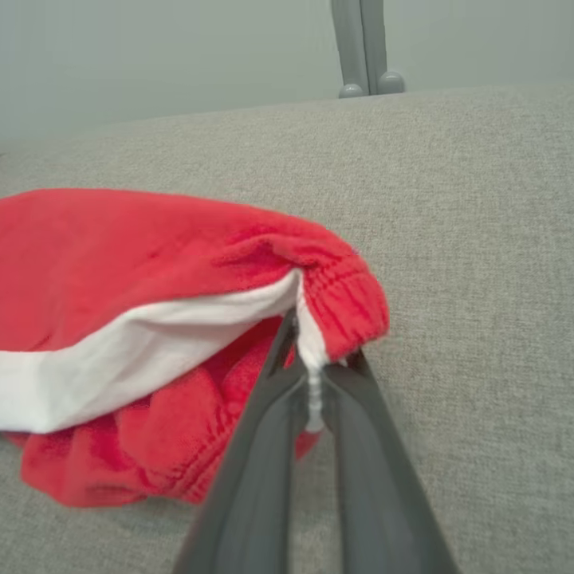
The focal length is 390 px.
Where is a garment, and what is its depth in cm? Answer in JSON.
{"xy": [53, 272], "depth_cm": 15.1}
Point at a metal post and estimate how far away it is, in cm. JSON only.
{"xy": [364, 48], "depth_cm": 54.8}
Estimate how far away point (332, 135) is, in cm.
26.9
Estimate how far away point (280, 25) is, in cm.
54.0
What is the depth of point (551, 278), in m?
0.156
